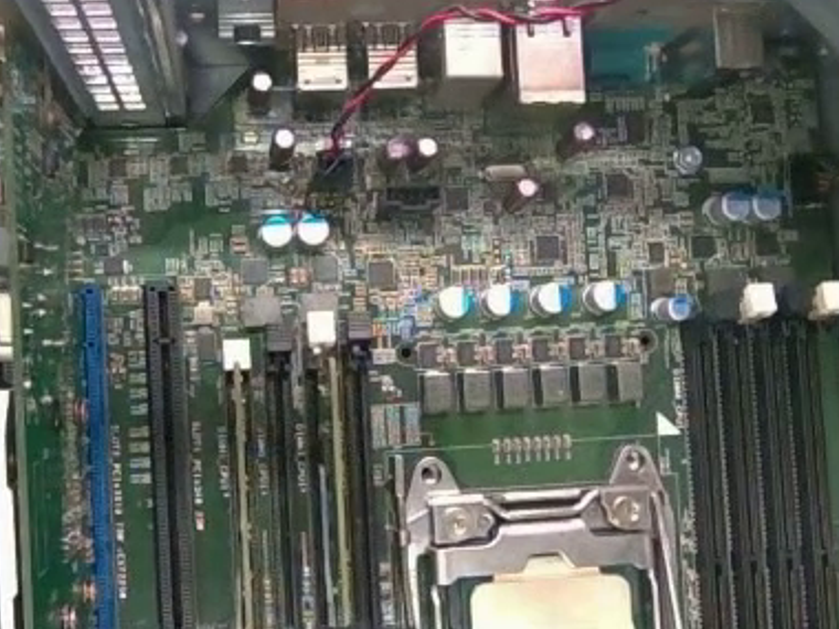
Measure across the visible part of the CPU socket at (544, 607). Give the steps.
Physical size ≈ 7.2 cm
Edges: (410, 614), (681, 600)
Size in the image = √((681 - 410)² + (614 - 600)²) = 271 px
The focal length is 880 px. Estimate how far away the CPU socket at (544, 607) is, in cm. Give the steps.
Depth = focal length × physical size / size in the image = 880 × 7.2 / 271 = 23.4 cm
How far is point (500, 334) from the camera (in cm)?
23.4
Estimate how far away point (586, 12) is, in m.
0.212
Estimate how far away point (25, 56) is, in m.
0.167
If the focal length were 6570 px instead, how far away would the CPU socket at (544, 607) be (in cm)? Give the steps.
Depth = focal length × physical size / size in the image = 6570 × 7.2 / 271 = 174.6 cm
